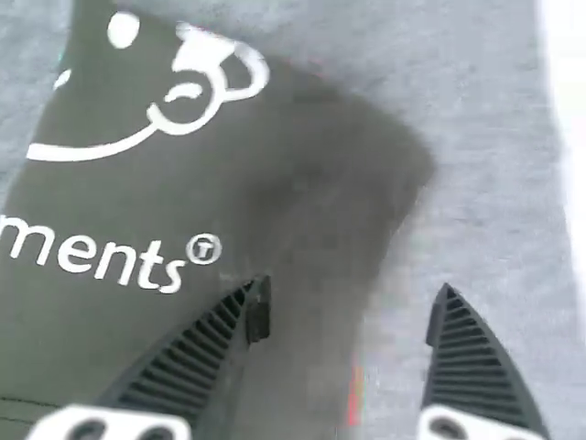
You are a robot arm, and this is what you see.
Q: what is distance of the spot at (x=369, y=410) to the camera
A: Along the camera's viewing axis, the spot at (x=369, y=410) is 0.251 meters out.
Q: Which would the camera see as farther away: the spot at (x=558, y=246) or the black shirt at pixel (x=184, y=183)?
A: In terms of distance to the camera, between the spot at (x=558, y=246) and the black shirt at pixel (x=184, y=183) the larger belongs to the spot at (x=558, y=246).
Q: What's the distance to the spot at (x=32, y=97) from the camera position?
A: The distance from the camera to the spot at (x=32, y=97) is 0.189 meters.
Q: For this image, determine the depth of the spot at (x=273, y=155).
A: The spot at (x=273, y=155) lies at roughly 0.165 meters from the camera.
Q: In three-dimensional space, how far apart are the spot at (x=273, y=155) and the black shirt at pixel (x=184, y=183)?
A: Measured in 3D, the distance from the spot at (x=273, y=155) to the black shirt at pixel (x=184, y=183) is 0.036 meters.
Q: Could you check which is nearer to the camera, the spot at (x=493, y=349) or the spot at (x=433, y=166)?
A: Of the two, the spot at (x=493, y=349) and the spot at (x=433, y=166), the one nearest the camera is the spot at (x=493, y=349).
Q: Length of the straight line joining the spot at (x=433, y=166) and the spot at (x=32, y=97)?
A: Between the spot at (x=433, y=166) and the spot at (x=32, y=97), the distance is 0.224 meters.
